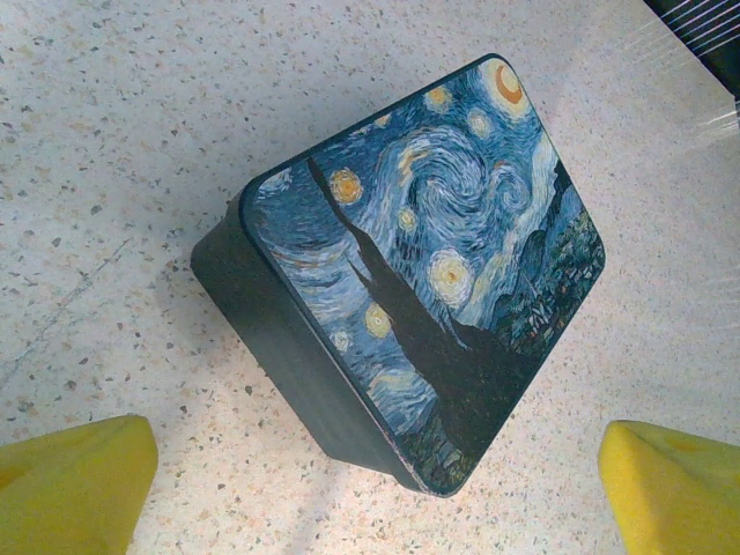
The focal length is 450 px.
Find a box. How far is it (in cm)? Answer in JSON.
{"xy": [428, 254], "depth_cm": 17.1}
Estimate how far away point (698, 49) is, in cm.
64.3
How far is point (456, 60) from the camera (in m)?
0.324
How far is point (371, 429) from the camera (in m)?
0.152
